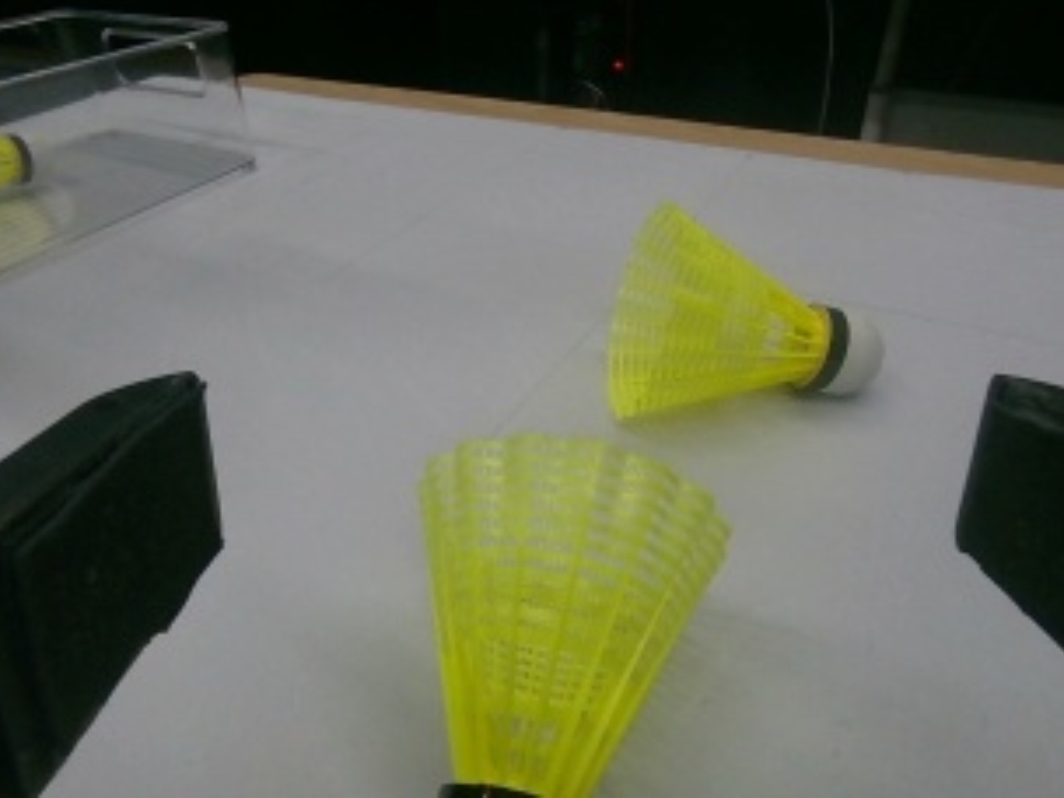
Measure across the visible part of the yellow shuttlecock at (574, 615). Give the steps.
True size ≈ 4.6 cm
Edge pixels: (435, 615), (687, 615)
Size in pixels = 687 − 435 = 252 px
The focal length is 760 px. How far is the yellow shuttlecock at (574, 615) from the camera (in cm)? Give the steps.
Distance = focal length × true size / size in pixels = 760 × 4.6 / 252 = 13.9 cm
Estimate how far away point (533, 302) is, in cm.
29.5
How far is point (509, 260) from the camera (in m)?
0.33
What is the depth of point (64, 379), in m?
0.27
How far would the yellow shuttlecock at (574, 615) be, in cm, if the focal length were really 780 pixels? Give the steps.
Distance = focal length × true size / size in pixels = 780 × 4.6 / 252 = 14.2 cm
